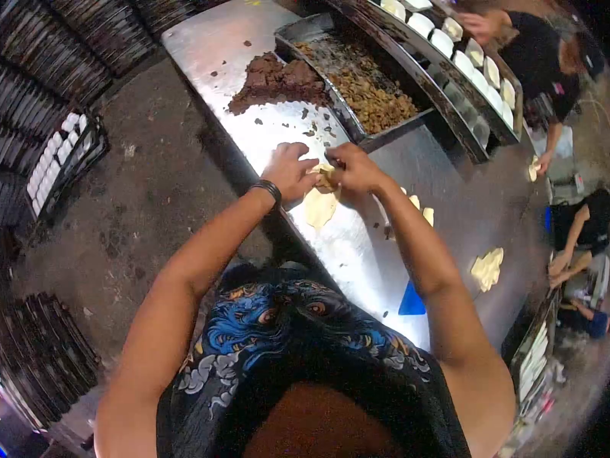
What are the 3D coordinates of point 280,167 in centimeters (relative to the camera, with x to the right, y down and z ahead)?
(-4.4, -11.2, 41.6)

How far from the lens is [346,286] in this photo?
0.502 meters

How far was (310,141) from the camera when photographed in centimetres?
48.7

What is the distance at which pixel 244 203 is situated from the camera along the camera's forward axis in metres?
0.338

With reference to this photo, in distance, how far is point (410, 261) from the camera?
0.351 m

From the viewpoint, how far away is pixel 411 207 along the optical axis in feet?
1.190

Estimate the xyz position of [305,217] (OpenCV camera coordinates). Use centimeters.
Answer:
(0.2, -2.3, 48.4)

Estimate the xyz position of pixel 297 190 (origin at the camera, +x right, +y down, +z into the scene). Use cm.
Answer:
(-1.3, -7.0, 43.0)

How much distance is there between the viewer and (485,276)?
549 millimetres

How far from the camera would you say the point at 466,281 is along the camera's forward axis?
555 millimetres

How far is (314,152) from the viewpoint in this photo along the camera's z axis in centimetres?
48.3

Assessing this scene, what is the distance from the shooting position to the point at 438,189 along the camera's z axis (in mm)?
550

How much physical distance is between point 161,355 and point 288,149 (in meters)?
0.400
